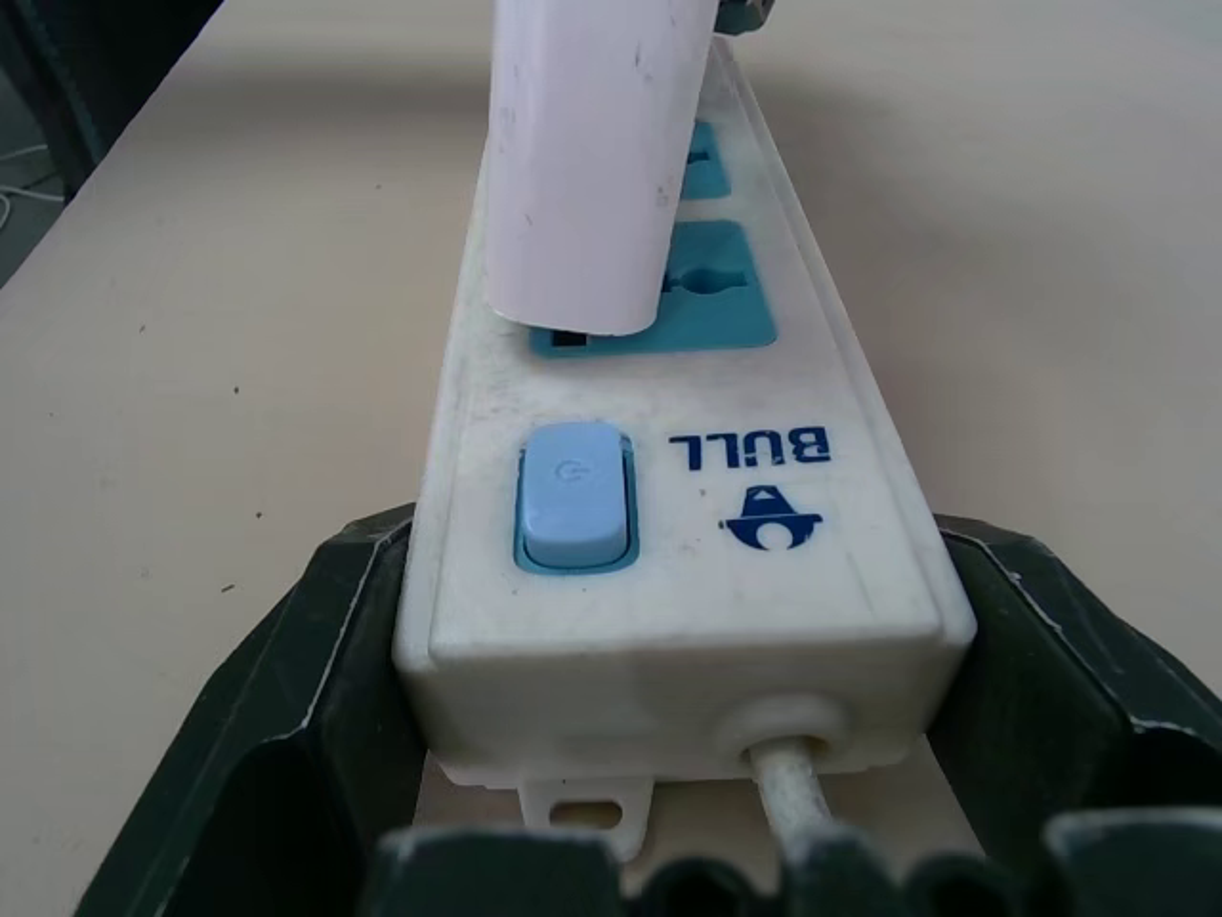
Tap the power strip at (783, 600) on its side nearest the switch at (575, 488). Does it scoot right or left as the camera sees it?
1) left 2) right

2

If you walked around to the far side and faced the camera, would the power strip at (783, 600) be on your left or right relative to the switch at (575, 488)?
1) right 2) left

2

